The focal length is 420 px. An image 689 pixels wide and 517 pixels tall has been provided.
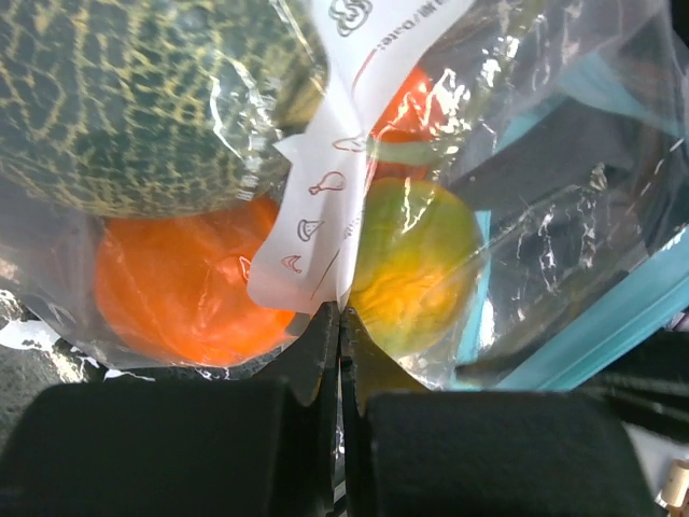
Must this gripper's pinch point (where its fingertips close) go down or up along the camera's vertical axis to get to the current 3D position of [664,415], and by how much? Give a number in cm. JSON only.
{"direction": "down", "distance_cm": 2.9}

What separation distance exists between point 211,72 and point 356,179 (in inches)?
1.69

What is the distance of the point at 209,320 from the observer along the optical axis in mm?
146

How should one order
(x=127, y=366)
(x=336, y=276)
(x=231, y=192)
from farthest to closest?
(x=127, y=366) → (x=336, y=276) → (x=231, y=192)

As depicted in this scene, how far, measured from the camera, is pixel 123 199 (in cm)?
10.7

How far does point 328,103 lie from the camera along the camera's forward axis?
101 millimetres

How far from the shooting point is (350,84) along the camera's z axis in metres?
0.10

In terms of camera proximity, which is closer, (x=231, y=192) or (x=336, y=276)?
(x=231, y=192)

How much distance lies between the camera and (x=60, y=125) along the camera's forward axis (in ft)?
0.30

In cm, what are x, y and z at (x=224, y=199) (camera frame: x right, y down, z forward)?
(-3.3, -1.7, 11.3)

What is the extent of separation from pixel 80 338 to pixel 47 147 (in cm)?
10.0

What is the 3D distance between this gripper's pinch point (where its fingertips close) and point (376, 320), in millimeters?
13

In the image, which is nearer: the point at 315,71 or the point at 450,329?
the point at 315,71

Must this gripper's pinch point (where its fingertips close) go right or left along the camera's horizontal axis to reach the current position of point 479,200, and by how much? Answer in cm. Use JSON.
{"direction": "right", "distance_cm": 5.4}

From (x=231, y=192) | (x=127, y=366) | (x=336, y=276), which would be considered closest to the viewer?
(x=231, y=192)

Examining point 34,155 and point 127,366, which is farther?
point 127,366

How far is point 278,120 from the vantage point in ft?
0.34

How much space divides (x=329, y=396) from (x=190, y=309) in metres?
0.08

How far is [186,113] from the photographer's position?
9.5 centimetres

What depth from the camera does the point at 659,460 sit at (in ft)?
2.21

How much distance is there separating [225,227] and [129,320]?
0.05 meters

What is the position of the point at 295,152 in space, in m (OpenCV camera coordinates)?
(-0.013, -0.028, 0.107)

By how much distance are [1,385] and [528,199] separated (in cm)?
22.8

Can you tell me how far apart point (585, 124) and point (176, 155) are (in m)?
0.14

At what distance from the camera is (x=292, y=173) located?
0.11m

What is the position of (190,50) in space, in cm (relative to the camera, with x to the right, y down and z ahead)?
(-3.3, -4.5, 8.9)

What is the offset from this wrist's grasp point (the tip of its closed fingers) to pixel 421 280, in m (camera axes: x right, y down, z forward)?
(0.029, -0.013, 0.004)
